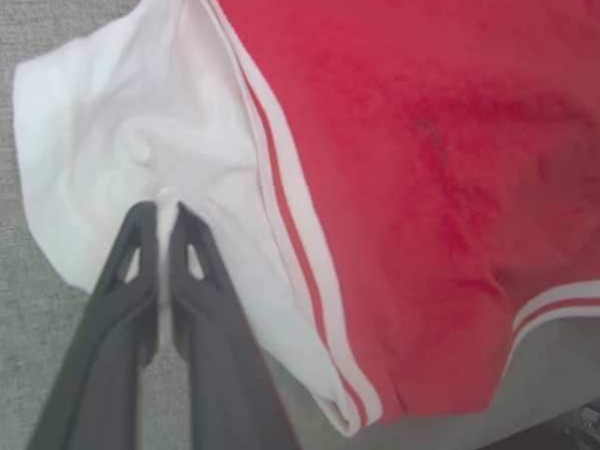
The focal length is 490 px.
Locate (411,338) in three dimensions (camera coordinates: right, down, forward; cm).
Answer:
(3.6, 3.8, 18.2)

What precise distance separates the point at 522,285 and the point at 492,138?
0.189 feet

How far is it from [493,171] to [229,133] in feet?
0.349

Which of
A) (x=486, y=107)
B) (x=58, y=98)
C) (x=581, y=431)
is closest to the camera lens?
(x=58, y=98)

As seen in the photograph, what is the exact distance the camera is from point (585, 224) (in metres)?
0.230

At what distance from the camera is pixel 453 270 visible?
0.627 feet

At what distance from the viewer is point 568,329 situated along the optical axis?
0.253m

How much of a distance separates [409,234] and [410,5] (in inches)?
3.57

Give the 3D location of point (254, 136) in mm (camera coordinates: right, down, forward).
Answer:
(-15, -29, 160)

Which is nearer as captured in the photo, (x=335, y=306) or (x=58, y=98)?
(x=58, y=98)

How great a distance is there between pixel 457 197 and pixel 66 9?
0.506ft

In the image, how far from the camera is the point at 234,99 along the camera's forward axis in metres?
0.159

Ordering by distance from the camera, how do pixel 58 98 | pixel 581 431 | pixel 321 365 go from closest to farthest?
pixel 58 98, pixel 321 365, pixel 581 431

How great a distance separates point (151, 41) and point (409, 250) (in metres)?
0.114

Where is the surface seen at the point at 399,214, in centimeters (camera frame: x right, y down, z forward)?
(3.4, -0.4, 18.7)

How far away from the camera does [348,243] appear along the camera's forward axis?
17.9cm

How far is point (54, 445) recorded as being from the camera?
0.179ft

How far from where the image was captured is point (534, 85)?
213 mm

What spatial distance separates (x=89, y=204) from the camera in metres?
0.133

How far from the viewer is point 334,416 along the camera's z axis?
0.579 ft

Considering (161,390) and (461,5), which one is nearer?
(161,390)
